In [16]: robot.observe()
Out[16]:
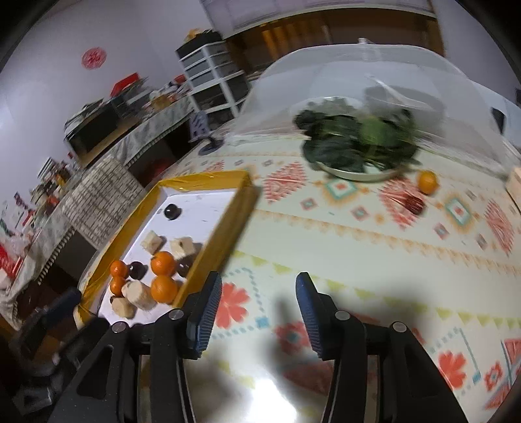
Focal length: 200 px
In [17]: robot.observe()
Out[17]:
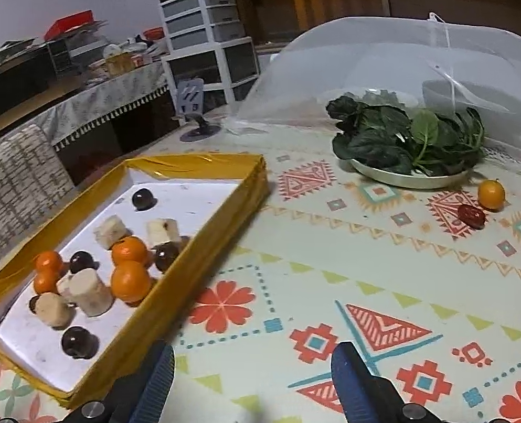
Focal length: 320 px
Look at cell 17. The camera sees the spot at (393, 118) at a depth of 35 cm.
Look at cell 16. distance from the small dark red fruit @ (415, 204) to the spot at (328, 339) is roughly 22 cm
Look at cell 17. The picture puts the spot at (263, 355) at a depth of 20 cm.
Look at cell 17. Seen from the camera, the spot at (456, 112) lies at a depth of 35 cm.
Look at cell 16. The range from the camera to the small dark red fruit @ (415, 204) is 19 cm.
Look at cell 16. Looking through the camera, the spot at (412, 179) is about 23 cm away.
